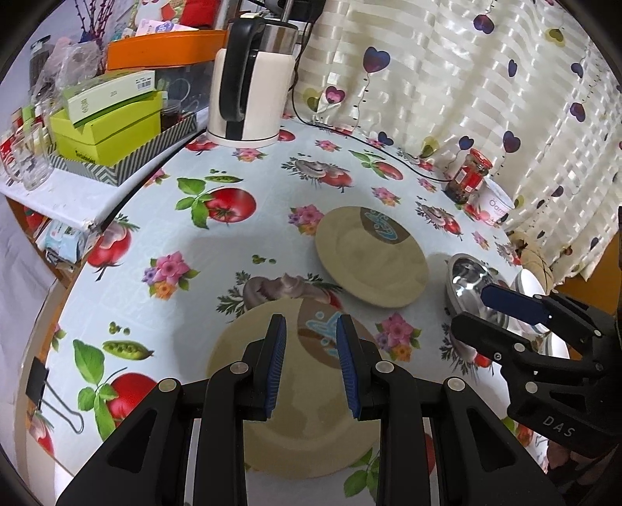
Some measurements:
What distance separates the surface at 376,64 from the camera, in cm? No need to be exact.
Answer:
about 36 cm
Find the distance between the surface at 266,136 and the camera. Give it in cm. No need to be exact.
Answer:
about 38 cm
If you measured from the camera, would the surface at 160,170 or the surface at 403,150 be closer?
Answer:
the surface at 160,170
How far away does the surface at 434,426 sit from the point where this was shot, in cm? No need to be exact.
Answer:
about 6 cm
